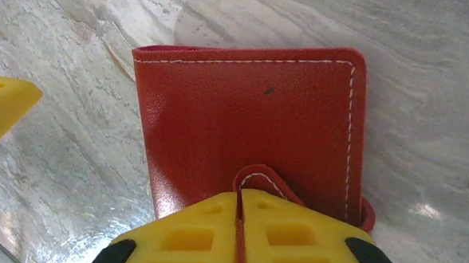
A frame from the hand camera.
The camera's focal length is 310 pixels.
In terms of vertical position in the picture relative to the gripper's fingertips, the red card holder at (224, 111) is further up.
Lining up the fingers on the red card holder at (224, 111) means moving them 0 cm to the left and 3 cm up.
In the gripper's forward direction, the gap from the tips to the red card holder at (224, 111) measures 1 cm.
